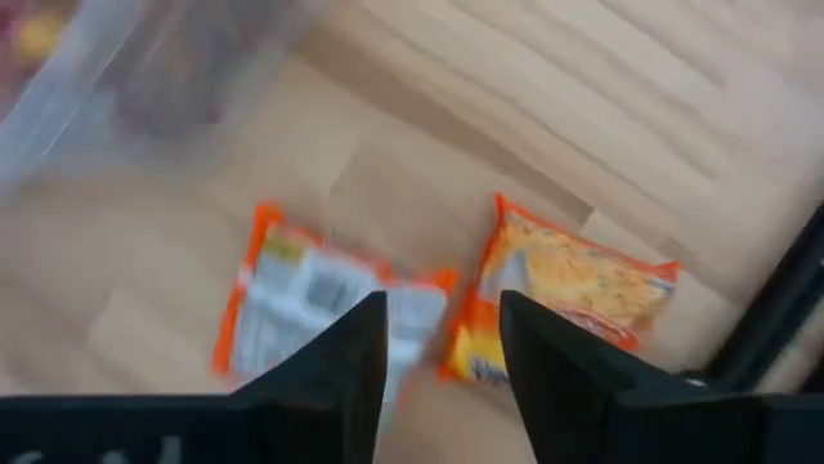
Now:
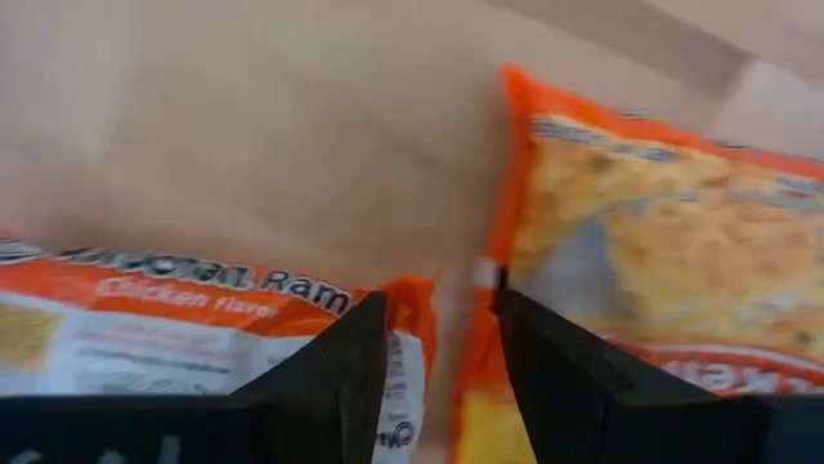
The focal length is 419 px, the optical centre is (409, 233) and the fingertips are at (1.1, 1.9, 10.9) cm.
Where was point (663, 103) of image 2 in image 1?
[559, 218]
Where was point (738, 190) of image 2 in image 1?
[572, 249]
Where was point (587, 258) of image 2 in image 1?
[518, 266]
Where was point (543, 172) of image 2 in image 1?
[506, 232]
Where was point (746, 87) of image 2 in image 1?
[590, 219]
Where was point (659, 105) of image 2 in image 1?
[557, 219]
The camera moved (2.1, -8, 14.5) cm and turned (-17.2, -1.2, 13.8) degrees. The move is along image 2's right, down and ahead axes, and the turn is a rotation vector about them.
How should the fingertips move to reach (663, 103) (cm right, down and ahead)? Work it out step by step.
Match in image 1: (559, 218)
Lens distortion: small
With the camera's turn undone = (559, 218) rotated by (17.2, 1.2, -13.8) degrees = (556, 47)
Disparity in x = 556 - 663 = -107 px
Pixels from centre = 556 - 409 = 147 px
Depth = (focal length · move right - pixels from centre · move ahead) / disparity = (419 · 2.1 - 147 · 14.5) / (-107) = (879.9 - 2131.5) / (-107) = -1251.6 / (-107) = 11.7 cm
Right of the camera = (x - centre x) · depth / focal length = (663 - 409) · 11.7 / 419 = 7.1 cm
Down from the camera = (y - centre y) · depth / focal length = (103 - 233) · 11.7 / 419 = -3.6 cm
Offset = (right, down, depth) - fingertips = (7.1, -3.6, 11.7) - (1.1, 1.9, 10.9) = (6.0, -5.5, 0.8) cm
Would closing now pinch that exact spot? no
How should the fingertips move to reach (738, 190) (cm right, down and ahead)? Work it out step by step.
Match in image 1: (572, 249)
Lens distortion: small
With the camera's turn undone = (572, 249) rotated by (17.2, 1.2, -13.8) degrees = (574, 78)
Disparity in x = 574 - 738 = -164 px
Pixels from centre = 574 - 409 = 165 px
Depth = (focal length · move right - pixels from centre · move ahead) / disparity = (419 · 2.1 - 165 · 14.5) / (-164) = (879.9 - 2392.5) / (-164) = -1512.6 / (-164) = 9.2 cm
Right of the camera = (x - centre x) · depth / focal length = (738 - 409) · 9.2 / 419 = 7.2 cm
Down from the camera = (y - centre y) · depth / focal length = (190 - 233) · 9.2 / 419 = -0.9 cm
Offset = (right, down, depth) - fingertips = (7.2, -0.9, 9.2) - (1.1, 1.9, 10.9) = (6.1, -2.8, -1.7) cm
Would closing now pinch that exact spot? no
